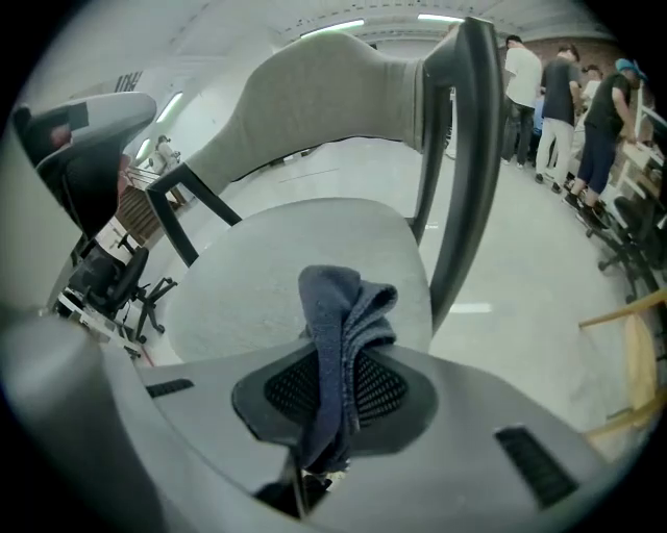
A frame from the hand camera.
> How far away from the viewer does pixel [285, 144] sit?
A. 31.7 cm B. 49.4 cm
A
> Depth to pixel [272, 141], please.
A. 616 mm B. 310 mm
B
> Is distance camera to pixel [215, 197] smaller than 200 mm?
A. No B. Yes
A
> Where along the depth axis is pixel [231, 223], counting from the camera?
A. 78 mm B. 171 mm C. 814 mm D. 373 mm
D
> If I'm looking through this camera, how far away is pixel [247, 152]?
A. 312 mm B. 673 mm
A
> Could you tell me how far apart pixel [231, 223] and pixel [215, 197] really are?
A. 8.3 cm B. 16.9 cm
A
